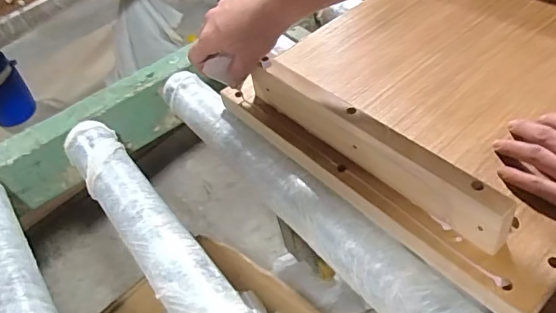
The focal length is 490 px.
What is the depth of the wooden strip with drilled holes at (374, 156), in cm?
48.0
